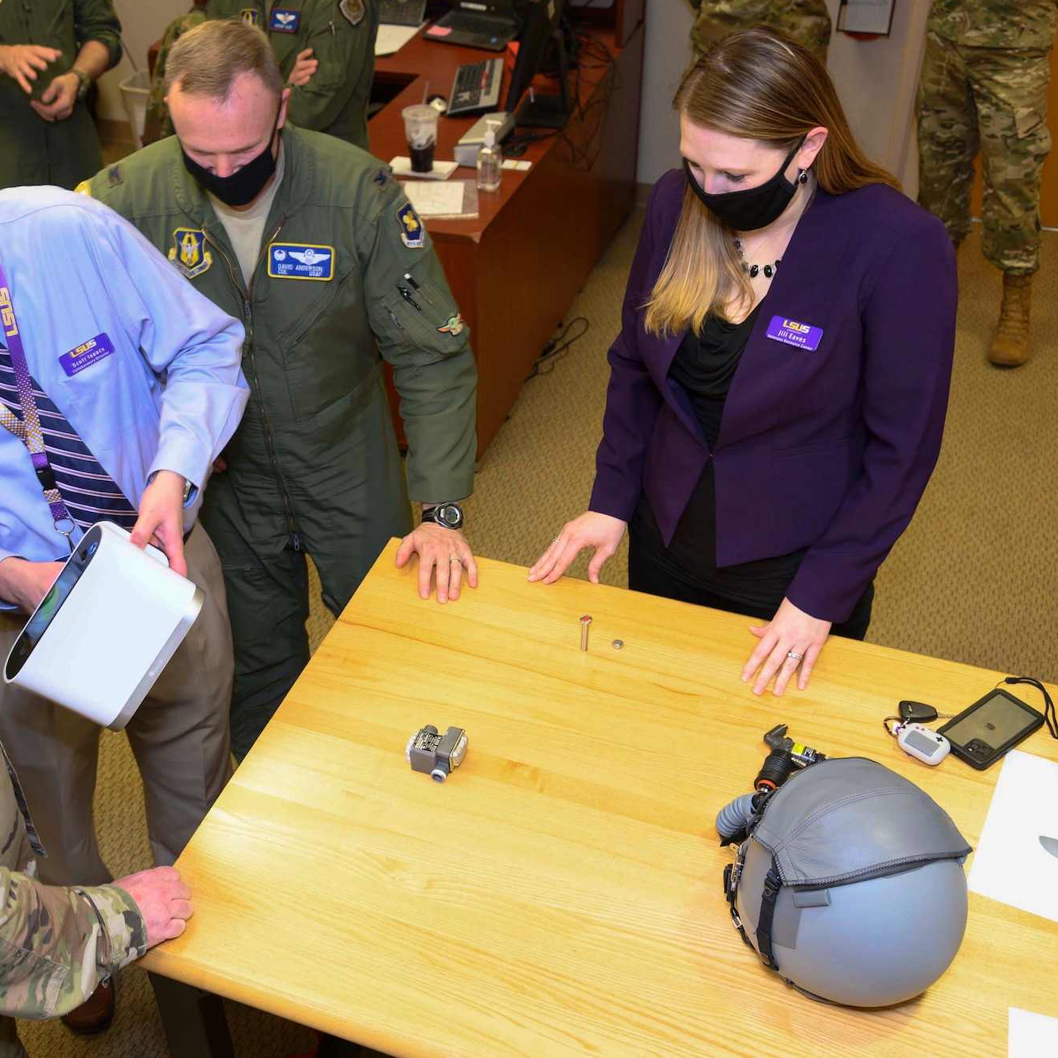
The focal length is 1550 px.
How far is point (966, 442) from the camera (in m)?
3.85
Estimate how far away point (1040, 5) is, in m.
3.72
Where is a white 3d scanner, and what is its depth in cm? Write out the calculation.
Position in the image: (104, 628)
Edges: (52, 700), (160, 552)
Size in the image = √((160 - 52)² + (700 - 552)²) = 183 px
Physical size ≈ 22.1 cm
Distance = focal length · physical size / size in the image = 1550 · 22.1 / 183 = 187.2 cm
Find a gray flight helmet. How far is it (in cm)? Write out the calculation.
Position in the image: (853, 886)
Edges: (805, 768), (903, 1001)
Size in the image = √((903 - 805)² + (1001 - 768)²) = 253 px
Physical size ≈ 26.2 cm
Distance = focal length · physical size / size in the image = 1550 · 26.2 / 253 = 160.5 cm
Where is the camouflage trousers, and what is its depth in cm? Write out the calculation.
Position in the image: (991, 130)
Edges: (969, 47), (1004, 270)
Size in the image = √((1004 - 969)² + (270 - 47)²) = 226 px
Physical size ≈ 57.9 cm
Distance = focal length · physical size / size in the image = 1550 · 57.9 / 226 = 397.1 cm
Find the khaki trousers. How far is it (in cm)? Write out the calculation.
Position in the image: (154, 732)
Edges: (26, 802), (230, 646)
Size in the image = √((230 - 26)² + (802 - 646)²) = 257 px
Physical size ≈ 40.1 cm
Distance = focal length · physical size / size in the image = 1550 · 40.1 / 257 = 241.8 cm
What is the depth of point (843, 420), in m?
2.09
